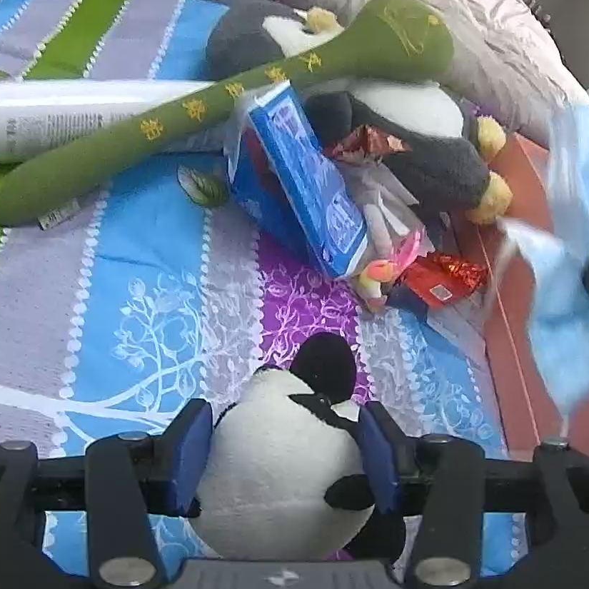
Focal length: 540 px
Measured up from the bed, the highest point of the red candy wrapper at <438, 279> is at 0.031 meters.
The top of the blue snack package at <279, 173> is 0.097 meters above the bed.
